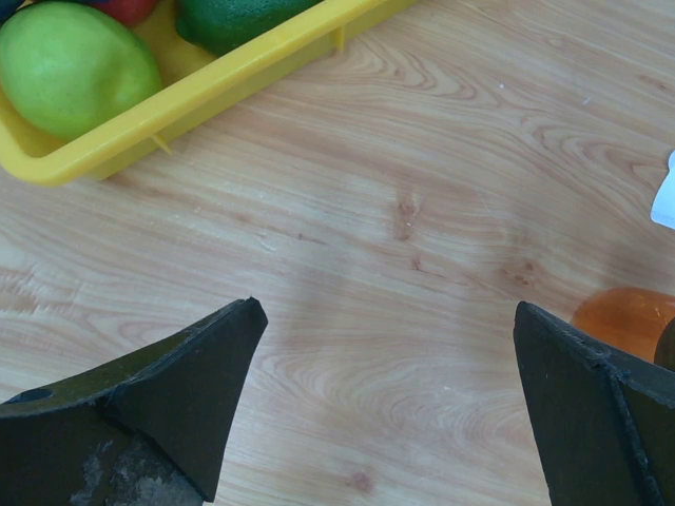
Input: closer to camera: the spot at pixel (450, 221) or the spot at pixel (44, 34)?
A. the spot at pixel (44, 34)
B. the spot at pixel (450, 221)
Output: A.
Input: Estimate how far the spot at pixel (622, 66) lies from the spot at pixel (450, 221) in the physical scene.
A. 0.103 m
B. 0.178 m
Output: B.
Input: how far away is the spot at pixel (622, 66) from the camera in this shot
A. 0.146 m
B. 0.458 m
C. 0.313 m
D. 0.214 m
Output: C.
Input: What is the distance between the camera and the spot at pixel (41, 203)?
A. 0.482 m
B. 0.290 m
C. 0.175 m
D. 0.799 m
Output: B.
Input: Tell me the distance from the viewpoint to the spot at pixel (550, 46).
A. 0.312 m
B. 0.164 m
Output: A.
Input: From this vantage point, how far off is the spot at pixel (456, 391)?
A. 0.423 m
B. 0.287 m
Output: B.
Input: What's the camera's distance to the spot at pixel (497, 149)?
A. 0.208 m
B. 0.304 m
Output: B.
Input: Q: distance between the spot at pixel (44, 34) and the spot at pixel (41, 203)?
A. 0.020 m
B. 0.107 m
C. 0.061 m
D. 0.034 m
Output: B.
